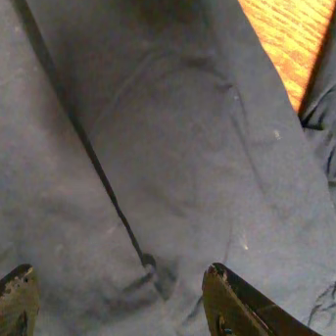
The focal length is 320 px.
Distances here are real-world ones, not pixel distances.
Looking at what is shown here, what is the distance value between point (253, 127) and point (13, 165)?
6.14 inches

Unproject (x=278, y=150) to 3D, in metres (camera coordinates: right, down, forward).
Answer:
(0.071, -0.011, 0.219)

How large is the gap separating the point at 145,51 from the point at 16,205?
12.7 centimetres

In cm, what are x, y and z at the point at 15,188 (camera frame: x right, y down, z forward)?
(-9.4, 1.3, 18.5)

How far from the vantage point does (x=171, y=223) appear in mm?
227

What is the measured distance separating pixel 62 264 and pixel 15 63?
0.13 meters

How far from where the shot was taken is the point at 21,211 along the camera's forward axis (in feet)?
0.62

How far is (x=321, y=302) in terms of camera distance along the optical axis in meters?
0.26

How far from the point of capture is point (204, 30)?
0.21 m

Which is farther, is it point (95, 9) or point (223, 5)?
point (223, 5)

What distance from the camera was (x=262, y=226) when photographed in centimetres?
23.2

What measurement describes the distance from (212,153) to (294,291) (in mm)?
127

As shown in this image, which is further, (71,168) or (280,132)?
(280,132)

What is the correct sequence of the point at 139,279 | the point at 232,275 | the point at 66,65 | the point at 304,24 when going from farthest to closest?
the point at 304,24
the point at 139,279
the point at 66,65
the point at 232,275

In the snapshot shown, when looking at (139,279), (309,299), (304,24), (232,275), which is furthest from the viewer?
(309,299)

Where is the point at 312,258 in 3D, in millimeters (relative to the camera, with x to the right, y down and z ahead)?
(103, 65, 246)

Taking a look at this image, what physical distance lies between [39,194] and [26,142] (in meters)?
0.03

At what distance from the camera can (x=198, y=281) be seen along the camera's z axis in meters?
0.24

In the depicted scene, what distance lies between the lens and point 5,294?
0.07 meters

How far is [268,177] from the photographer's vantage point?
0.22m

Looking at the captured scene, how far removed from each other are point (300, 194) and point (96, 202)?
0.14m

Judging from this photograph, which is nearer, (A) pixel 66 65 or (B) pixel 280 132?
(A) pixel 66 65

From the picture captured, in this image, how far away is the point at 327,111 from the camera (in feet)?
0.81
